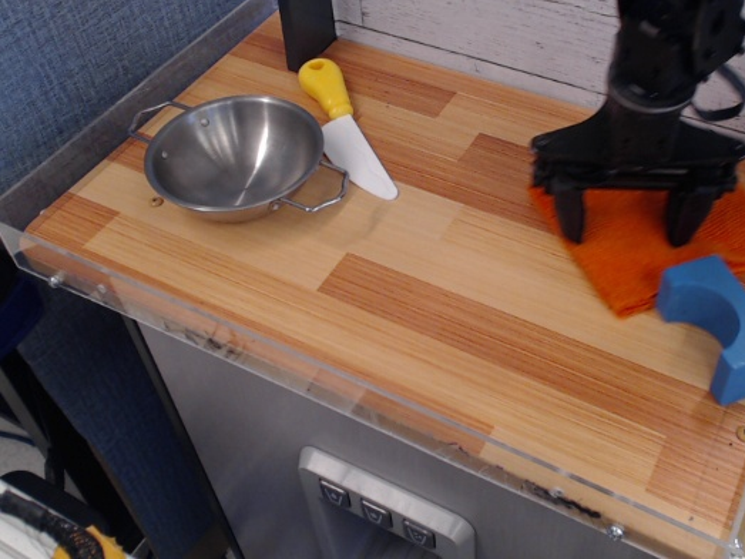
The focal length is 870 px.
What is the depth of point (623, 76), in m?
0.385
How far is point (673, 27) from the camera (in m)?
0.355
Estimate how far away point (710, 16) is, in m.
0.335
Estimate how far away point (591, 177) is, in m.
0.433
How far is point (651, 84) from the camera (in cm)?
37.4
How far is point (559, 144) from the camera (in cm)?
42.2
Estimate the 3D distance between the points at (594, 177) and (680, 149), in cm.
4.4
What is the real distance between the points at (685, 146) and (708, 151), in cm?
1.1
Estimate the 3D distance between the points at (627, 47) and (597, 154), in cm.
6.2
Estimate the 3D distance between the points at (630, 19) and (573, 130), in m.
0.079
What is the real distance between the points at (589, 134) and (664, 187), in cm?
4.8
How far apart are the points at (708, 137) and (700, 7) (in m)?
0.107
